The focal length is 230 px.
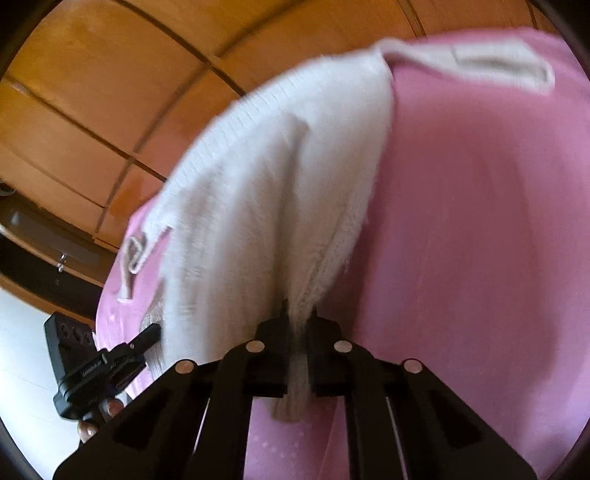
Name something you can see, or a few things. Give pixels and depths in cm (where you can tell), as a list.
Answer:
- sleeve [497, 62]
- pink sheet [479, 221]: 9.9 cm

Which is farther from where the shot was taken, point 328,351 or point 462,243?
point 462,243

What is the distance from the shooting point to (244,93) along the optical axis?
0.381 metres

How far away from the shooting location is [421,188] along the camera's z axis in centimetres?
13.1

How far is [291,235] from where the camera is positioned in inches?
5.82

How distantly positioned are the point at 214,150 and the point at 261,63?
219mm

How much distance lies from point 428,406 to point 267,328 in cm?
7.3

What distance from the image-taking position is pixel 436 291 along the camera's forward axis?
104 millimetres

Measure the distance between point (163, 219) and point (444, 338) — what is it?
42.6 centimetres

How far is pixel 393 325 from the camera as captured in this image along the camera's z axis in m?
0.112

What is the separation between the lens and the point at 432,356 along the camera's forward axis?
0.092m

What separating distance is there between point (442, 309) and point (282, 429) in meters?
0.129

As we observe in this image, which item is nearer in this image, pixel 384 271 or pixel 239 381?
pixel 239 381

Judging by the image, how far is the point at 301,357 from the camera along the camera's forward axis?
10.0 centimetres

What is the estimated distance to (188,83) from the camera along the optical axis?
339mm

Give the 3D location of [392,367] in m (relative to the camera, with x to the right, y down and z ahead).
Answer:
(0.037, 0.046, 0.072)

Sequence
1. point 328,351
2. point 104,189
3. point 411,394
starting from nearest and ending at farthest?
point 411,394 → point 328,351 → point 104,189

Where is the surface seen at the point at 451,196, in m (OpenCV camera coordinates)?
(0.098, -0.031, 0.116)
